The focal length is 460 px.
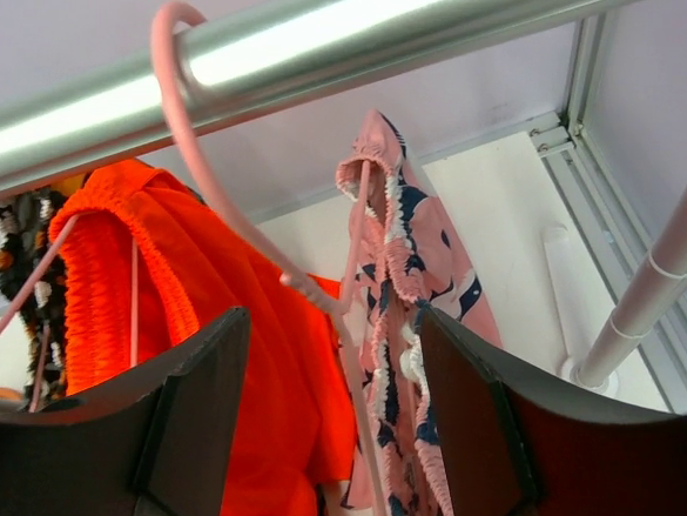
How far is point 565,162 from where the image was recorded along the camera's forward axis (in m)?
0.64

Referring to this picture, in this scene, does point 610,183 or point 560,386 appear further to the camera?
point 610,183

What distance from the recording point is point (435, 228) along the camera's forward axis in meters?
0.31

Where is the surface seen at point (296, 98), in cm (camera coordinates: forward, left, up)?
(9.0, 0.9, 3.1)

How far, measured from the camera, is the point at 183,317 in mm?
326

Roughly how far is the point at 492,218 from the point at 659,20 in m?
0.27

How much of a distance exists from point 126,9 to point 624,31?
517 millimetres

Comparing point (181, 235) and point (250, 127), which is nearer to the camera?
point (181, 235)

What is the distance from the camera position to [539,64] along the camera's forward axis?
0.59 m

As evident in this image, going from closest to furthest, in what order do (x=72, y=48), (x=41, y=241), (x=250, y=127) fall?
(x=41, y=241)
(x=72, y=48)
(x=250, y=127)

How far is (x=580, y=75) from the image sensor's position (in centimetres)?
59.7

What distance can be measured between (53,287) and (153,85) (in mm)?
317

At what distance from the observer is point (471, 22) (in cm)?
7.9

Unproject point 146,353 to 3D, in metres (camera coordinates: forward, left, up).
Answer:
(0.322, 0.140, -0.067)

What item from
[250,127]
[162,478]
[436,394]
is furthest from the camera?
[250,127]

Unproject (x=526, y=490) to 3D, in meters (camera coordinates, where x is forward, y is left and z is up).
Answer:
(0.067, -0.027, -0.034)

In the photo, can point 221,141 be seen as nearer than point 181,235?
No

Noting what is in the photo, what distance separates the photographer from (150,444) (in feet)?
0.24

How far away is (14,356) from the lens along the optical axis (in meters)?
0.78

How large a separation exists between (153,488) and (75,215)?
0.28m

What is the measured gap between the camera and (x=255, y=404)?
406mm

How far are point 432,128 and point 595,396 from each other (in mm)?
625

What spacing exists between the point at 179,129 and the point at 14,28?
1.586 feet
